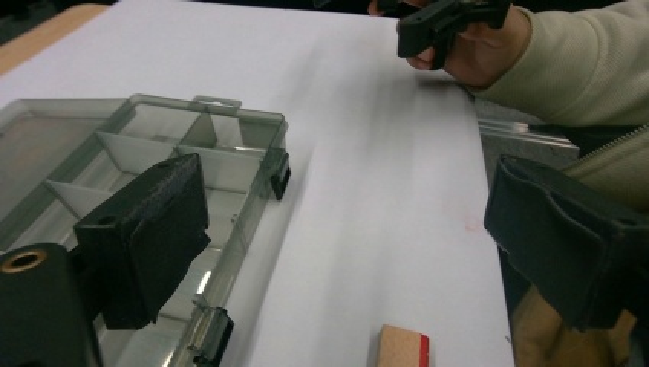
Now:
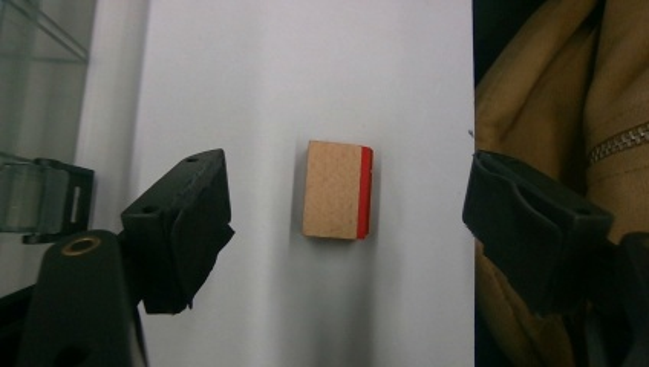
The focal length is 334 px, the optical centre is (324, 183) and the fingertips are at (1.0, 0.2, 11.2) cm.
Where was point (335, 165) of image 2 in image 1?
[401, 345]
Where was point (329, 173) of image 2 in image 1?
[397, 350]
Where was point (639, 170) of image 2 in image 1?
out of view
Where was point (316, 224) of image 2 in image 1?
out of view
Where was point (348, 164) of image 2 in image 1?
[411, 345]
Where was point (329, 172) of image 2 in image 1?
[397, 349]
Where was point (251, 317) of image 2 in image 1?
out of view
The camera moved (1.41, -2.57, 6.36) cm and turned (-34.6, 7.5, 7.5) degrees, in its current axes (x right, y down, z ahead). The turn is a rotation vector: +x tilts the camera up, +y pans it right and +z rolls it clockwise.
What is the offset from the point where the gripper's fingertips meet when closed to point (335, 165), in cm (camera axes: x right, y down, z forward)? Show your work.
Match in image 1: (401, 345)
Lens distortion: small
Without the rotation = (401, 345) rotated by (34.6, -7.5, -7.5) degrees = (356, 124)
Disparity in y = 124 - 165 = -41 px
Pixels from centre = 124 - 183 = -59 px
Depth = (focal length · move down - pixels from centre · move ahead) / disparity = (334 · (-2.57) - (-59) · 6.36) / (-41) = (-858.38 - (-375.24)) / (-41) = -483.14 / (-41) = 11.8 cm
Right of the camera = (x - centre x) · depth / focal length = (335 - 324) · 11.8 / 334 = 0.4 cm
Down from the camera = (y - centre y) · depth / focal length = (165 - 183) · 11.8 / 334 = -0.6 cm
From the fingertips = (right, down, depth) - fingertips = (0.4, -0.6, 11.8) - (1.0, 0.2, 11.2) = (-0.6, -0.8, 0.6) cm
Between the fingers? maybe
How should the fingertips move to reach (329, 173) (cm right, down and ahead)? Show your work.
Match in image 1: (397, 350)
Lens distortion: small
Without the rotation = (397, 350) rotated by (34.6, -7.5, -7.5) degrees = (353, 128)
Disparity in y = 128 - 173 = -45 px
Pixels from centre = 128 - 183 = -55 px
Depth = (focal length · move down - pixels from centre · move ahead) / disparity = (334 · (-2.57) - (-55) · 6.36) / (-45) = (-858.38 - (-349.8)) / (-45) = -508.58 / (-45) = 11.3 cm
Right of the camera = (x - centre x) · depth / focal length = (329 - 324) · 11.3 / 334 = 0.2 cm
Down from the camera = (y - centre y) · depth / focal length = (173 - 183) · 11.3 / 334 = -0.3 cm
From the fingertips = (right, down, depth) - fingertips = (0.2, -0.3, 11.3) - (1.0, 0.2, 11.2) = (-0.8, -0.5, 0.1) cm
Between the fingers? yes
